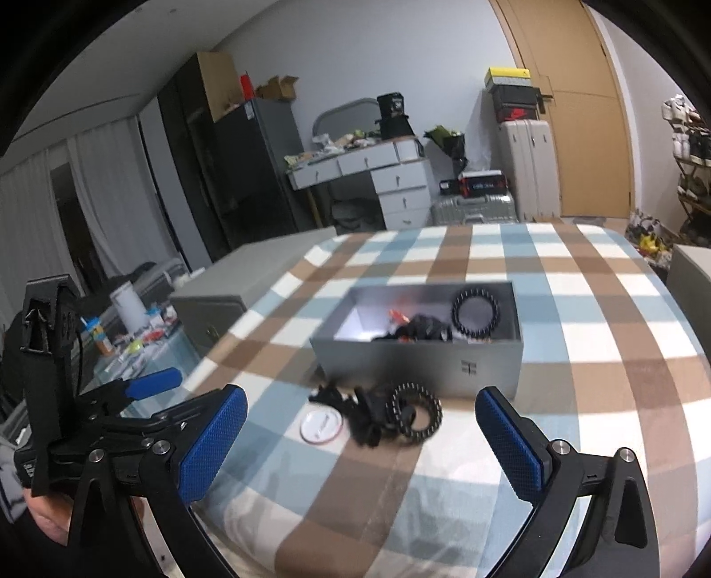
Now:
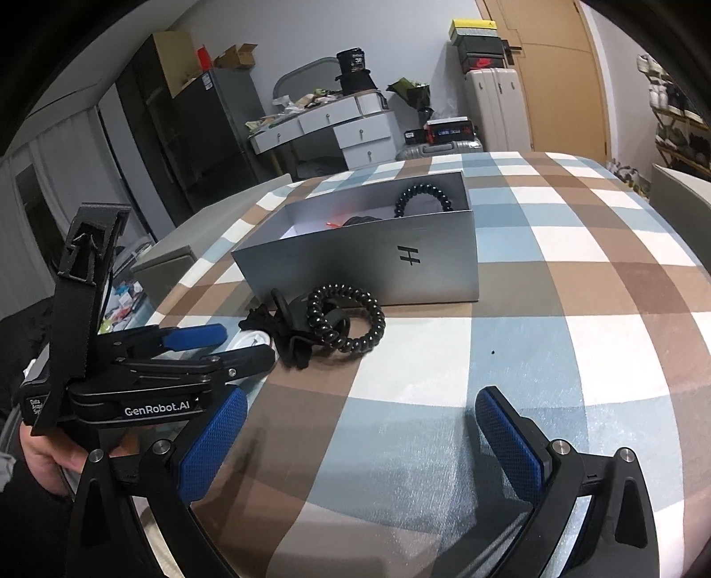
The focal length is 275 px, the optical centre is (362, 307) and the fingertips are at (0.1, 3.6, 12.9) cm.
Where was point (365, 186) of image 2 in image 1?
[420, 274]
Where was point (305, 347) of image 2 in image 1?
[378, 431]
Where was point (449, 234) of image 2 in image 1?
[503, 357]
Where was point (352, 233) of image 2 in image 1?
[424, 347]
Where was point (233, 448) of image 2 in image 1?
[315, 507]
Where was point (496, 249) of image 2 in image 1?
[531, 348]
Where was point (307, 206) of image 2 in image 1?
[370, 292]
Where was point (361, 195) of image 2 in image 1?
[421, 291]
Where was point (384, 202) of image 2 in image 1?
[442, 299]
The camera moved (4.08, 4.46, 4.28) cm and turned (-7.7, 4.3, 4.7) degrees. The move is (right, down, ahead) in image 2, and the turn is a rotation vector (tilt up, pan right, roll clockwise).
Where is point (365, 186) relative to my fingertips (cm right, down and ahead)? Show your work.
Match in image 1: (420, 274)
Lens distortion: too large to triangulate
Estimated depth ≈ 23.5 cm
Right of the camera ≈ 0.2 cm
Down from the camera ≈ -11.2 cm
Offset = (right, down, depth) − fingertips = (0.2, -11.2, 23.5) − (0.1, 3.6, 12.9) = (0.1, -14.8, 10.6) cm
Between the fingers? no
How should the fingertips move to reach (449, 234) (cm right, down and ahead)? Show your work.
Match in image 1: (503, 357)
Lens distortion: too large to triangulate
Estimated depth ≈ 14.8 cm
Right of the camera ≈ 5.0 cm
Down from the camera ≈ -4.2 cm
Offset = (right, down, depth) − fingertips = (5.0, -4.2, 14.8) − (0.1, 3.6, 12.9) = (4.9, -7.8, 1.9) cm
Between the fingers? no
